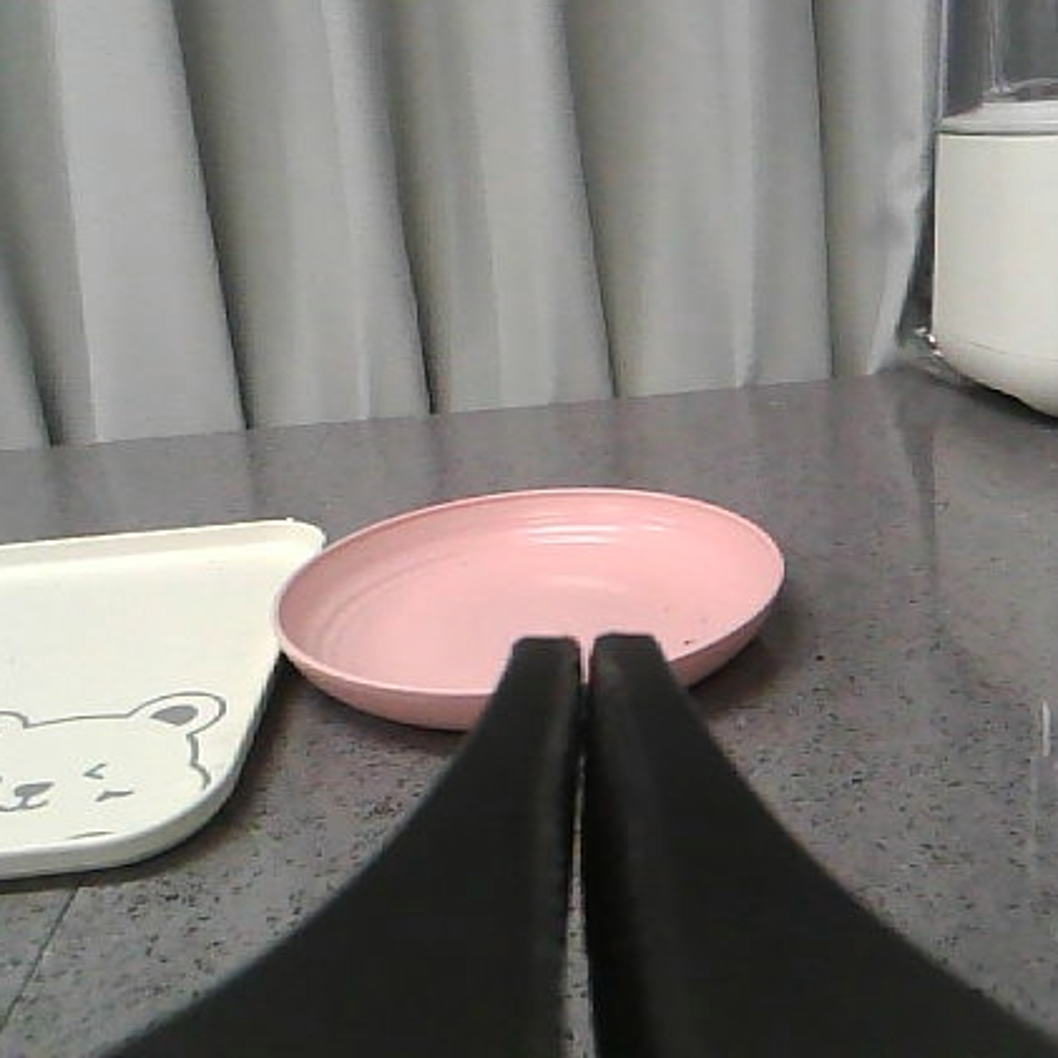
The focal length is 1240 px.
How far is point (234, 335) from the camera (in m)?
0.85
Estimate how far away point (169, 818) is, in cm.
36.3
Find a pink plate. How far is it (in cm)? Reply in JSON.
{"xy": [400, 619], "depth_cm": 50.1}
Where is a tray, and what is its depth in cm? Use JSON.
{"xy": [26, 707], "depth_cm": 45.9}
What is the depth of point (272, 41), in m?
0.81
